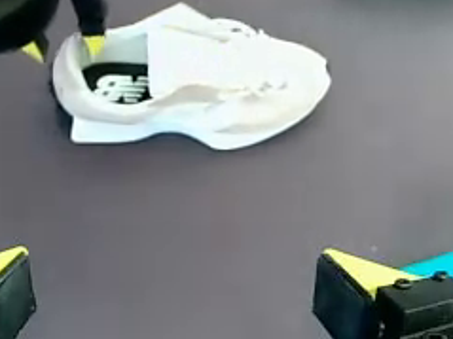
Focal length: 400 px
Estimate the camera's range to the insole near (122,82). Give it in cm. 39.7 centimetres.
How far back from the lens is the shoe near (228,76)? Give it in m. 0.359 metres.
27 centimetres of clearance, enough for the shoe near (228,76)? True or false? True.
